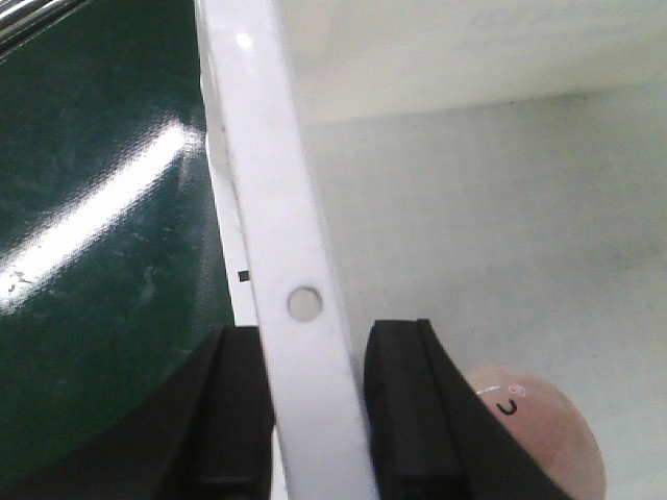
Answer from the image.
Could you estimate how far the point at (582, 64) is from the camera? I need it in millimeters. Digits only. Answer: 336
Looking at this photo, is the mauve-brown plush near (542, 427) farther from the camera than the point at (299, 189)? Yes or no? Answer: Yes.
Distance of the point at (254, 94) from camera < 60 millimeters? Yes or no? Answer: No.
What distance is the point at (184, 378) from the camera at? I need it in millimeters. Digits only. Answer: 90
Depth to the point at (55, 283), please. I need it in millimeters. Digits only. Answer: 397
